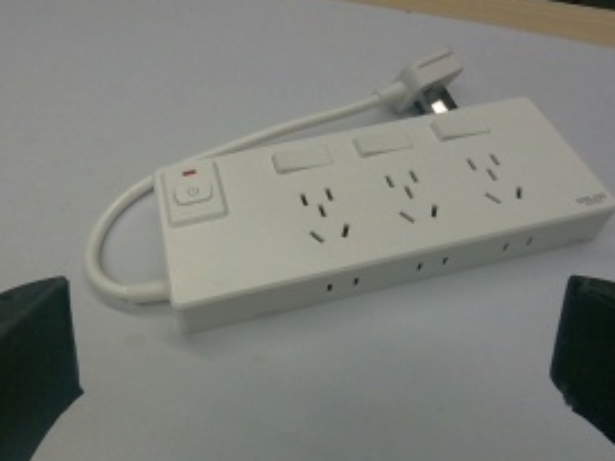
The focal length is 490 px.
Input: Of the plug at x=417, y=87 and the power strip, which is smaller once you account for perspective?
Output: The plug.
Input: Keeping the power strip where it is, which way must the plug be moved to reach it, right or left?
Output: Left.
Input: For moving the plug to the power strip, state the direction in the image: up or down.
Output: Down.
